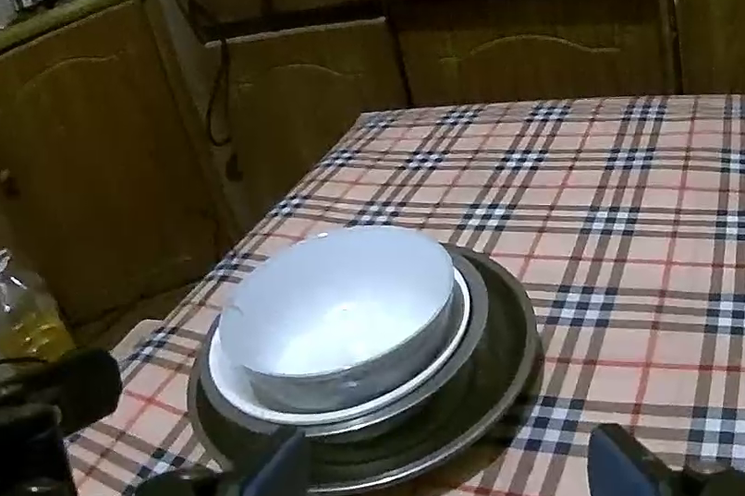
1. The white bowl at (342, 316): how wide? No need to be exact.
The width of the white bowl at (342, 316) is 5 in.
2. Measure the dark plate at (486, 386) to the white bowl at (342, 316), straight line. No need to be exact.
The distance of the dark plate at (486, 386) from the white bowl at (342, 316) is about 4 in.
3. Camera-to-white bowl at (342, 316) range? No need to be exact.
The photo places the white bowl at (342, 316) at a depth of 16 in.
4. In this picture, how far from the camera is the dark plate at (486, 386)? No need to be exact.
The camera sees the dark plate at (486, 386) at a depth of 14 in.
